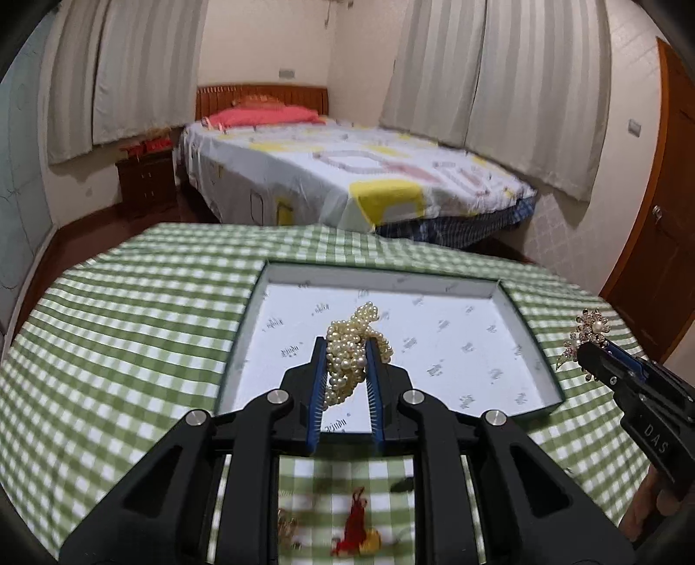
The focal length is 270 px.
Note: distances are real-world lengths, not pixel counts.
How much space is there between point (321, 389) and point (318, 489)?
0.439 feet

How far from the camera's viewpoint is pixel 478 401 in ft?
0.74

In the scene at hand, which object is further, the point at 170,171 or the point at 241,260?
the point at 170,171

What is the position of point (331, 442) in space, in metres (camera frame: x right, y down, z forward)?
(-0.013, 0.129, 0.187)

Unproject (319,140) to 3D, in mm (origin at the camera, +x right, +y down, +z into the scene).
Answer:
(-114, -583, 1003)

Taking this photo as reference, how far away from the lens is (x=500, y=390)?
9.31 inches

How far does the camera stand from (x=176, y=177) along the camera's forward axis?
1.82 m

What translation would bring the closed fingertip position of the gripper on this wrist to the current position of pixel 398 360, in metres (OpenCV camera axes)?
(0.053, 0.047, 0.134)

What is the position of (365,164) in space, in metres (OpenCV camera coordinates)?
(0.048, -0.313, 0.676)

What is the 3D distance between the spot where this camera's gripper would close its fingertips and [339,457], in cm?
11.5

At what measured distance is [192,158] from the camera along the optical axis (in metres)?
1.41

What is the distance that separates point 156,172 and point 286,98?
139.8 cm

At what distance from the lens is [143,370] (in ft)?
0.67

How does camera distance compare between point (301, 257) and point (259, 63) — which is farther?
point (259, 63)

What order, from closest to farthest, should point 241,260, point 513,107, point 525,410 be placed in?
point 525,410
point 241,260
point 513,107

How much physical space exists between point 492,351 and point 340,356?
251mm

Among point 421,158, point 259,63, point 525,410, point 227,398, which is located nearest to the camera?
point 227,398

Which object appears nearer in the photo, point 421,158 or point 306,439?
point 306,439

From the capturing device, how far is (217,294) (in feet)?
1.03

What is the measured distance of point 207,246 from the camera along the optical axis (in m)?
0.39

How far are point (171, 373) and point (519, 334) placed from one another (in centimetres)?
40.5

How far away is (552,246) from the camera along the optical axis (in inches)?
51.89

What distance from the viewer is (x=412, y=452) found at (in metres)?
0.07

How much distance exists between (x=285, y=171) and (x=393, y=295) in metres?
0.46

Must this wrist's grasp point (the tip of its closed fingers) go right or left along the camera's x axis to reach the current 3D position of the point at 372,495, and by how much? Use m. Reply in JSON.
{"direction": "right", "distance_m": 0.019}

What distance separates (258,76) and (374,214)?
7.676 feet

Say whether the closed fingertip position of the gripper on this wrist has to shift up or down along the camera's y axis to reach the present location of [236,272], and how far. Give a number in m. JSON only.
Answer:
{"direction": "up", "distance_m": 0.046}
